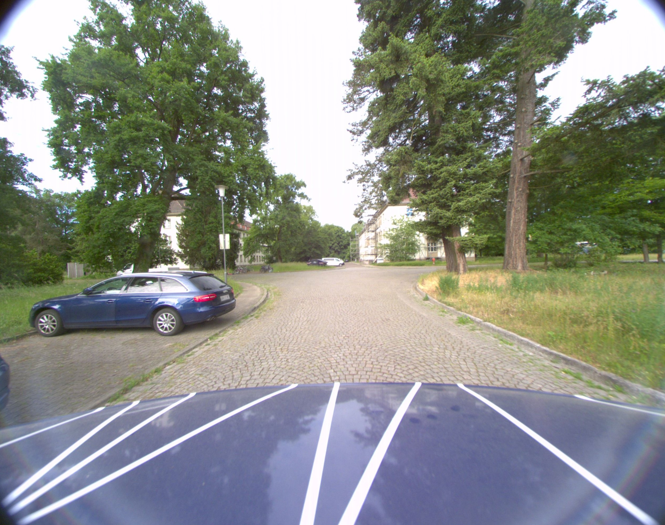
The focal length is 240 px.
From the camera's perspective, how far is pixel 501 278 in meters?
11.1

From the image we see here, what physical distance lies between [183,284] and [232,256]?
36282 mm

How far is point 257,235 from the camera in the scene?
5353 centimetres

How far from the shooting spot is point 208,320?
221 inches

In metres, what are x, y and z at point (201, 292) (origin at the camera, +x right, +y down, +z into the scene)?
(-3.15, 0.73, 5.88)

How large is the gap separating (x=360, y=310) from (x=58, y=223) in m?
95.5

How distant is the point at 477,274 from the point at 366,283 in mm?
6476

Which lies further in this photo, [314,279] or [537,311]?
[314,279]

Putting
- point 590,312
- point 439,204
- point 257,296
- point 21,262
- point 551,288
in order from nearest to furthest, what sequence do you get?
point 590,312 → point 551,288 → point 257,296 → point 439,204 → point 21,262

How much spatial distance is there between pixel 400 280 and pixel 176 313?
14372mm

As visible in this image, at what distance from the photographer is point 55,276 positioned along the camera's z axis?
19.9 m

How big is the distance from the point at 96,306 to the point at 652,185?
89.8ft

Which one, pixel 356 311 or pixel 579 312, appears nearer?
pixel 579 312

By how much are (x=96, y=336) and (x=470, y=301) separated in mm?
10285

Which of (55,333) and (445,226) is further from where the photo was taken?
(445,226)

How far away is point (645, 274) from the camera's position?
1132 cm

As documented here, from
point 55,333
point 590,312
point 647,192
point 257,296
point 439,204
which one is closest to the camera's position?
point 590,312

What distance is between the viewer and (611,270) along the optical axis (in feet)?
41.2

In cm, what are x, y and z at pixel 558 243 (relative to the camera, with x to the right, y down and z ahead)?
(1065, -88, 1107)

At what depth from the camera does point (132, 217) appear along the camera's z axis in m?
17.5

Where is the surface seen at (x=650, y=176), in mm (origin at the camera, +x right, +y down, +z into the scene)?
(21837, -5873, 15958)

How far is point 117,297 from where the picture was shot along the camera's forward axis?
562cm

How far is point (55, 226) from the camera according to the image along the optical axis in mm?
63205
